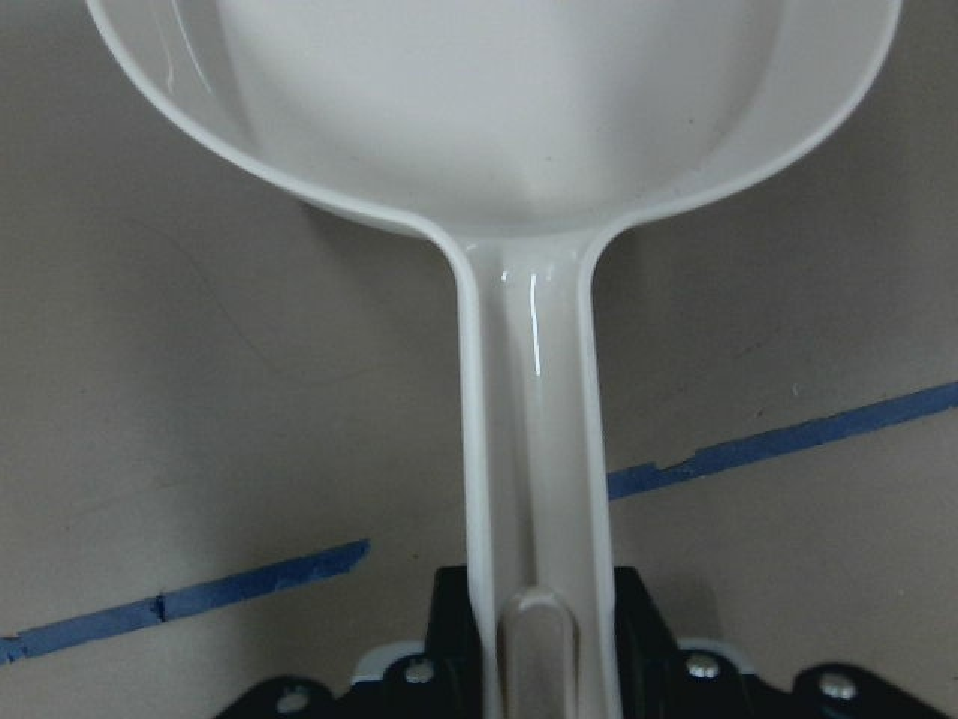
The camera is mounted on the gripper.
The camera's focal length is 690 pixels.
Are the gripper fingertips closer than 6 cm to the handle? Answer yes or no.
Yes

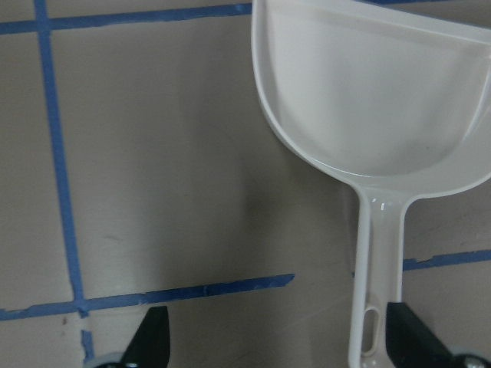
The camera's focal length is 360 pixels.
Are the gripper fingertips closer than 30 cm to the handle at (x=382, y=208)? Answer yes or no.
Yes

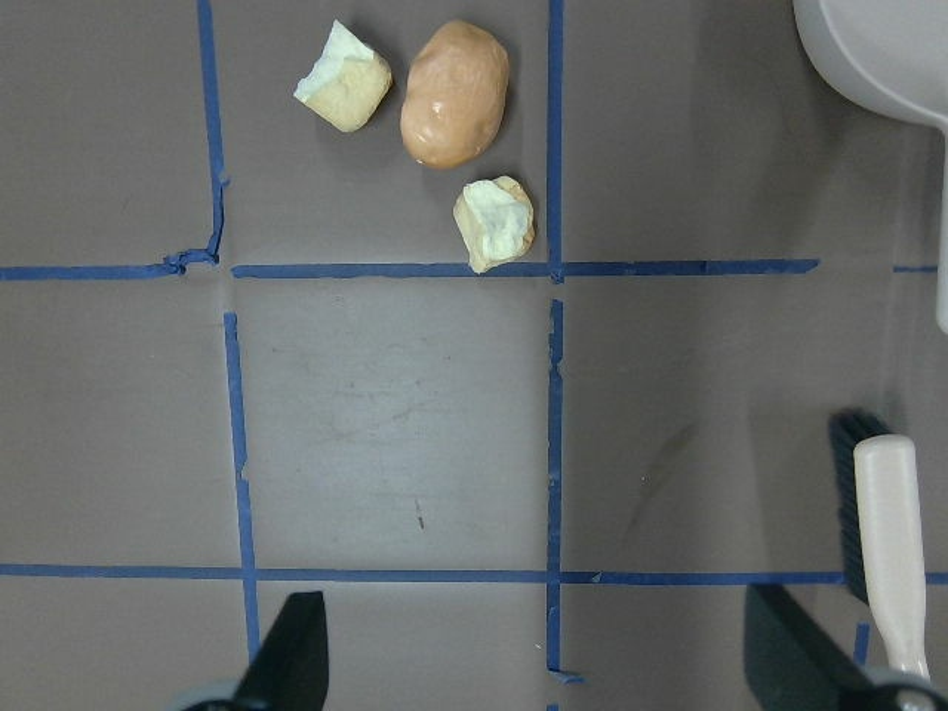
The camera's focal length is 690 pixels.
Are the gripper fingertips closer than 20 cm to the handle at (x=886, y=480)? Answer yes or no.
No

